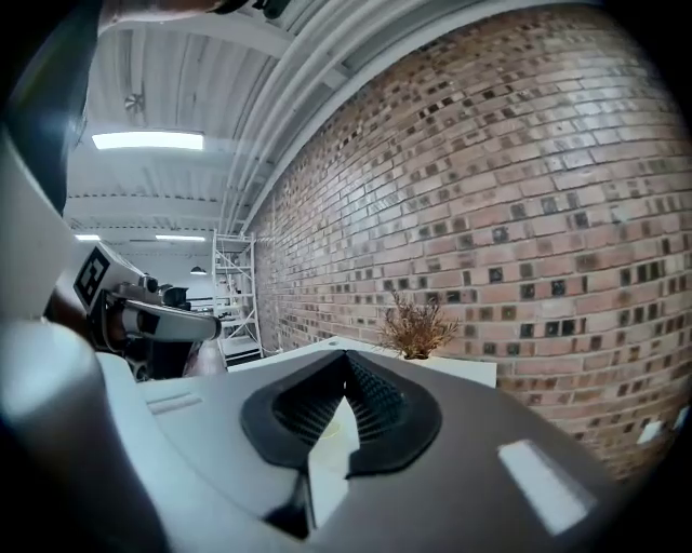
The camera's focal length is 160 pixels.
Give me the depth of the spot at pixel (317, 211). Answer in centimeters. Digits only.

107.8

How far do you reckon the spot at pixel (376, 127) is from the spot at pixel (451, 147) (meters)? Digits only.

0.450

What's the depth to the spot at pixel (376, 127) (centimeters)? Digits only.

69.6

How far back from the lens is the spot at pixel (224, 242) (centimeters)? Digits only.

207.1

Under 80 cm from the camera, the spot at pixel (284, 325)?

No

